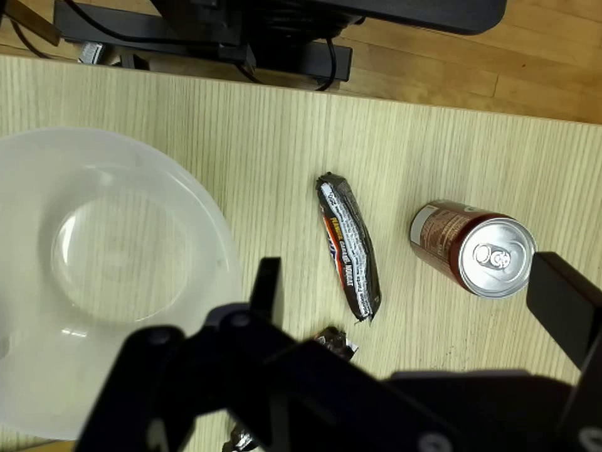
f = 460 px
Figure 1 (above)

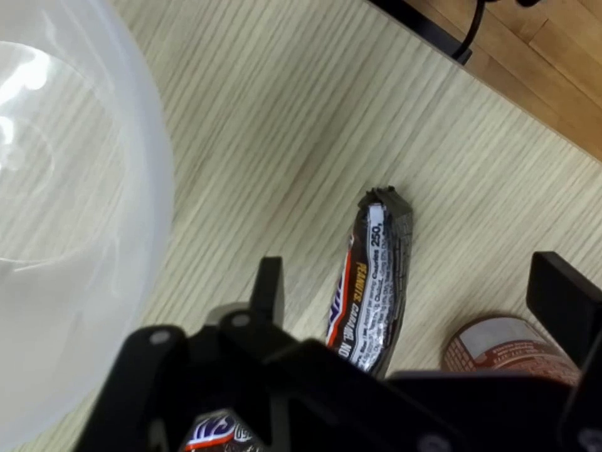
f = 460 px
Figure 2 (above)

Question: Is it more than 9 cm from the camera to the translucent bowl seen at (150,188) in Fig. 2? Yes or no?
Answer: yes

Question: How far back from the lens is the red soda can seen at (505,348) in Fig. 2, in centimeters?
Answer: 19.9 cm.

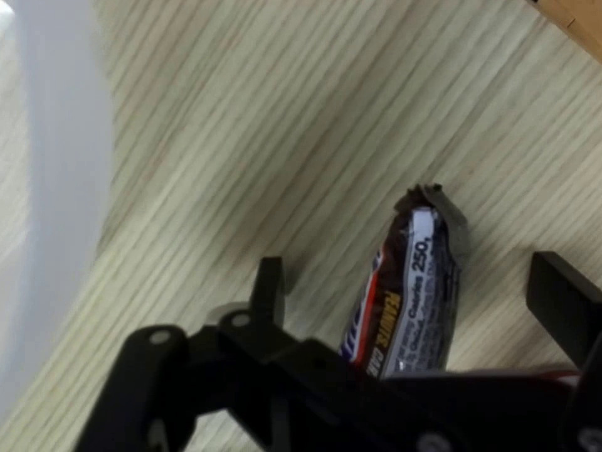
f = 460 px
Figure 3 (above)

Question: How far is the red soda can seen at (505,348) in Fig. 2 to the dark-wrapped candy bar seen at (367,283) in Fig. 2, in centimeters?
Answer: Somewhere around 6.7 cm.

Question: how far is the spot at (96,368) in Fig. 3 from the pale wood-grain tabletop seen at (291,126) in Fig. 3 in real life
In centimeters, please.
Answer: I get 11.7 cm.

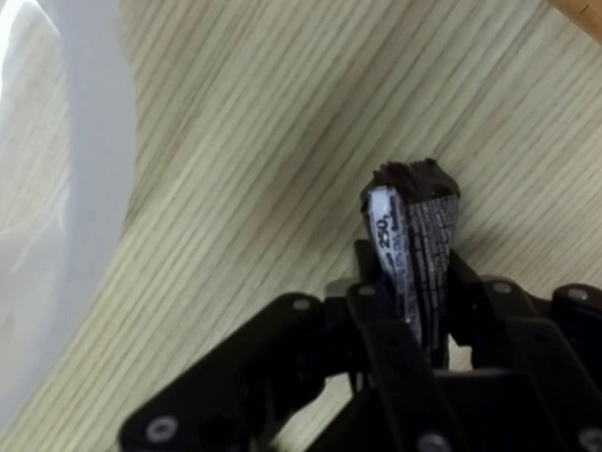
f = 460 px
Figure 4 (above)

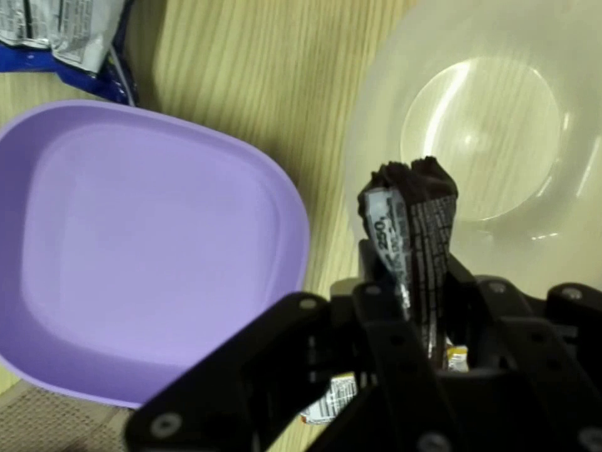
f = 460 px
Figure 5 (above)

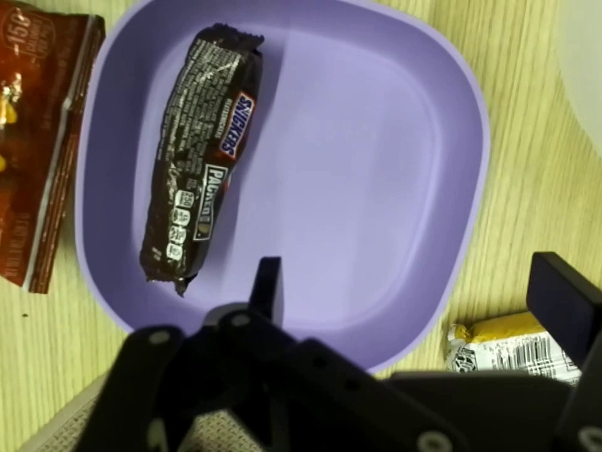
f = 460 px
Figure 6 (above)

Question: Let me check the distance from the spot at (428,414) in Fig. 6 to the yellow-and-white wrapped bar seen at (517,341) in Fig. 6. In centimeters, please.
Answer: Looks like 18.9 cm.

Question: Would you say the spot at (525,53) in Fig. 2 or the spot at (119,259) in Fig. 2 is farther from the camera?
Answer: The spot at (525,53) in Fig. 2, it's more distant.

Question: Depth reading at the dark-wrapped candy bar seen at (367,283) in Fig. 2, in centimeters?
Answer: It's 20.4 cm away.

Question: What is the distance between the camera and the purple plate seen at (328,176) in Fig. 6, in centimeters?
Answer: I'd estimate 23.9 cm.

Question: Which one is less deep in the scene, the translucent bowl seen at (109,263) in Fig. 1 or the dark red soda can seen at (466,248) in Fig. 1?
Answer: The dark red soda can is closer.

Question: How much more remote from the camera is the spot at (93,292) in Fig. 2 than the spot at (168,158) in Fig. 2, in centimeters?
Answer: The spot at (93,292) in Fig. 2 is 7.9 cm farther back.

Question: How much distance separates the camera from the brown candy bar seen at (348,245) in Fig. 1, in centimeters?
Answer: 36.2 cm from the camera.

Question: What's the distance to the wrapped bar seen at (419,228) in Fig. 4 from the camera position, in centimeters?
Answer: Looks like 13.8 cm.

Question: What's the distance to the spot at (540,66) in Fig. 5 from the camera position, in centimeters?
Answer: It's about 27.3 cm away.

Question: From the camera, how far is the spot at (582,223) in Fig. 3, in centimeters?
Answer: Looks like 15.7 cm.

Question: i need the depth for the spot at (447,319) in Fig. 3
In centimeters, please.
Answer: It's about 13.6 cm away.

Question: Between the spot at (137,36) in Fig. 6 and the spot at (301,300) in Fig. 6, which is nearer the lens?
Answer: The spot at (137,36) in Fig. 6, it seems.

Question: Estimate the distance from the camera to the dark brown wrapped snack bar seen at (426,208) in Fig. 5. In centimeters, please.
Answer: Roughly 14.0 cm from the viewpoint.

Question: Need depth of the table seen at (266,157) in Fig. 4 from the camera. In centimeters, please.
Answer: The table seen at (266,157) in Fig. 4 sits about 16.6 cm away.

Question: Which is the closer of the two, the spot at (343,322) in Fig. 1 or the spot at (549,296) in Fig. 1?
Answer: Closer: the spot at (549,296) in Fig. 1

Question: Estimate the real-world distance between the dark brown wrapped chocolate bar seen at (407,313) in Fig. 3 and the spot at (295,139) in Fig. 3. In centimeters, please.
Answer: Around 6.8 cm, point to point.

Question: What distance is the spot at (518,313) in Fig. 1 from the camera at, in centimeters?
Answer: Approximately 41.3 cm.

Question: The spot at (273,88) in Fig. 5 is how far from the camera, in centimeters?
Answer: Close to 27.1 cm.

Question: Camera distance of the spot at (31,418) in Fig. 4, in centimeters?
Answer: Estimated at 20.0 cm.

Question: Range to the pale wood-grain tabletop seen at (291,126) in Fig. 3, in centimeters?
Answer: Close to 15.4 cm.

